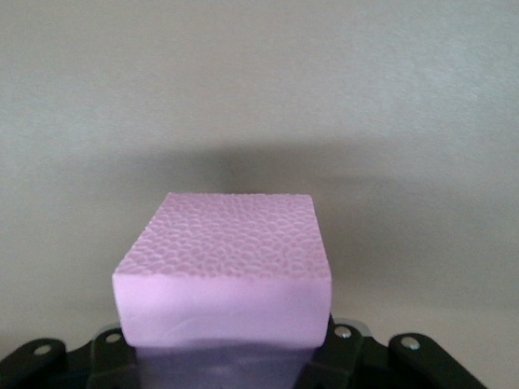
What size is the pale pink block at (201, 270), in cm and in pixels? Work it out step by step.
Real span ≈ 5.9 cm
Opposite edges: (116, 270), (329, 270)
Span in the image = 329 − 116 = 213 px
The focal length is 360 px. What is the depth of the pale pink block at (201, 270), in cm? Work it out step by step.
Depth = focal length × real span ÷ span in the image = 360 × 5.9 ÷ 213 = 10.0 cm
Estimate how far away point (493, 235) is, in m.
0.201
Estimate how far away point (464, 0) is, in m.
0.190
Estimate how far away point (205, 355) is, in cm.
10.5
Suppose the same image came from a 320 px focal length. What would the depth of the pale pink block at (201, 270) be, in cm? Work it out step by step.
Depth = focal length × real span ÷ span in the image = 320 × 5.9 ÷ 213 = 8.9 cm
